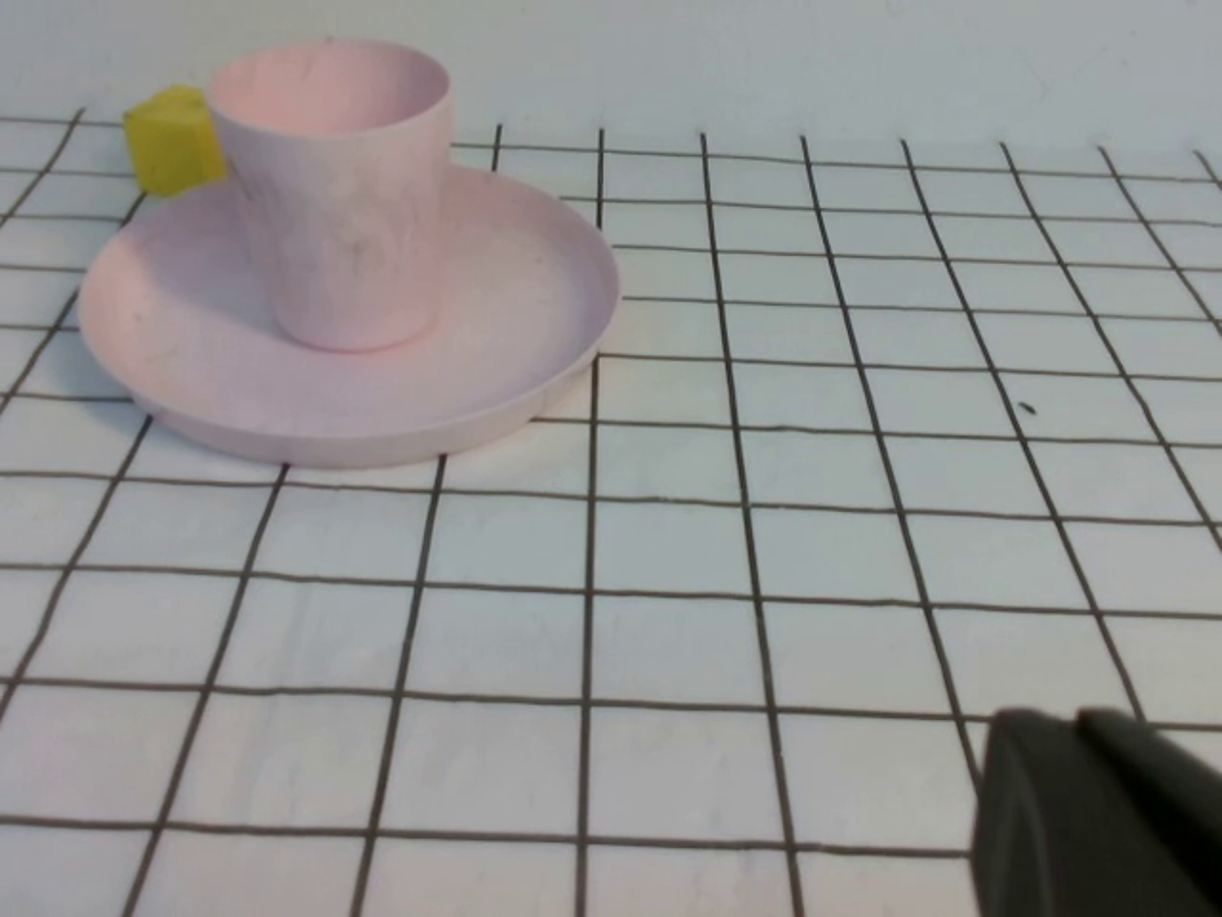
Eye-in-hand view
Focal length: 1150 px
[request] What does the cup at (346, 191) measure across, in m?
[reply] Around 0.064 m.
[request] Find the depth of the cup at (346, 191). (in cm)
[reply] Around 37.4 cm.
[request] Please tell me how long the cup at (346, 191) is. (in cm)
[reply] Around 10.8 cm.
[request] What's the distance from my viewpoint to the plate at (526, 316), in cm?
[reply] Around 45.5 cm.
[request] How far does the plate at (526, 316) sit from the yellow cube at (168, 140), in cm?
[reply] Around 17.8 cm.
